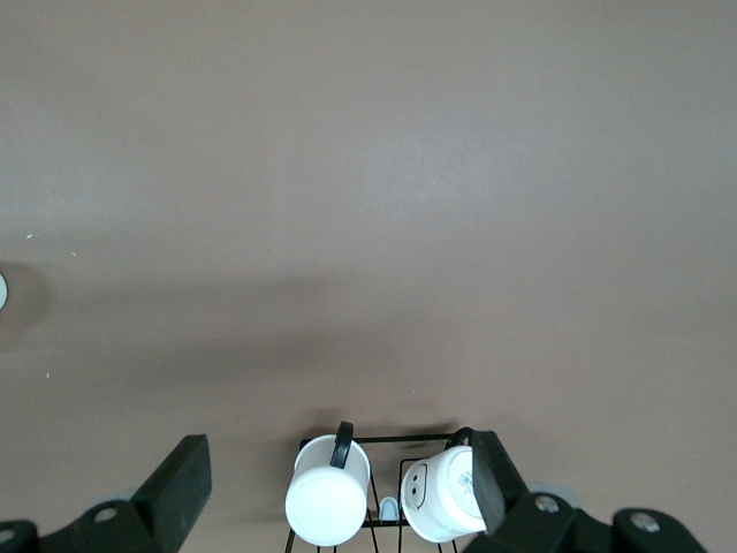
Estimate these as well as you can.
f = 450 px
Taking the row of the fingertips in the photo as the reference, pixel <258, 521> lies below it.
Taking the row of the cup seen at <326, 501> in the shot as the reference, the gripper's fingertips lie above it.
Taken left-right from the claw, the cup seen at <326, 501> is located 3.3 cm to the left.
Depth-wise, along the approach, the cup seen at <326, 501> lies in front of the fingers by 27.7 cm.
